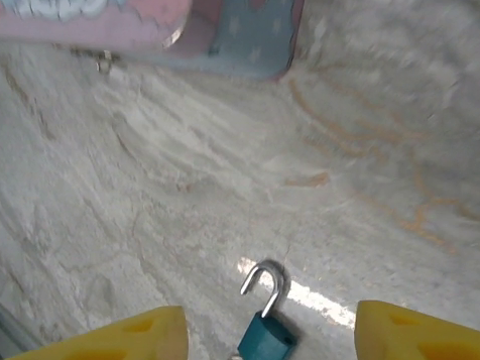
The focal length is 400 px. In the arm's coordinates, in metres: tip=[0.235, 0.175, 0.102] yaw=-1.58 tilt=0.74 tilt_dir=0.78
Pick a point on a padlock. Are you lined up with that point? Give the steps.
Padlock: at (267, 346)
Going straight down, the gripper lands at: (384, 262)
Offset right in the picture ≈ -0.055 m
Offset up in the picture ≈ -0.043 m
Picture right, in the arm's axes = (cos(yaw), sin(yaw)) = (cos(-1.58), sin(-1.58)) = (-0.009, -1.000)
Picture up, in the arm's axes = (-sin(yaw), cos(yaw)) = (1.000, -0.009)
Move = offset right × picture right + offset up × picture up = -0.055 × (-0.009, -1.000) + (-0.043) × (1.000, -0.009) = (-0.043, 0.055) m
New position = tip + move = (0.235, 0.175) + (-0.043, 0.055) = (0.192, 0.230) m
Distance to move = √((-0.043)² + 0.055²) = 0.070 m
Lined up (within 0.02 m)? 0.070 ≥ 0.02, so no
